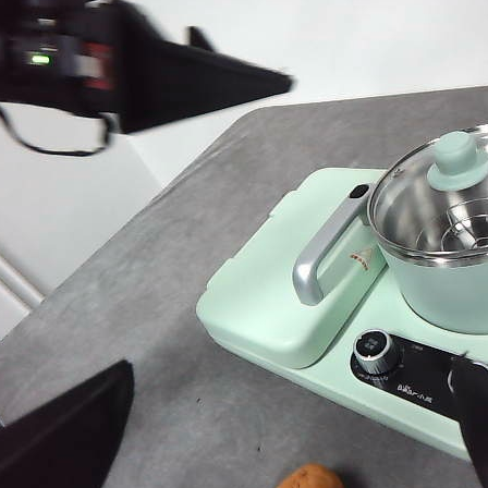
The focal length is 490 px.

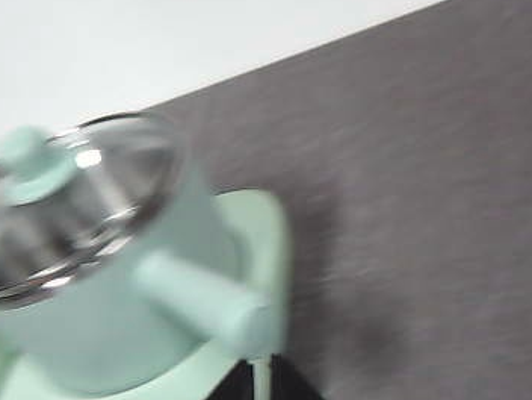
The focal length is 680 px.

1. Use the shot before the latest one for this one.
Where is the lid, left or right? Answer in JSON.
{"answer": "right"}
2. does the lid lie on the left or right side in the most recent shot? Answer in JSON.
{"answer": "left"}
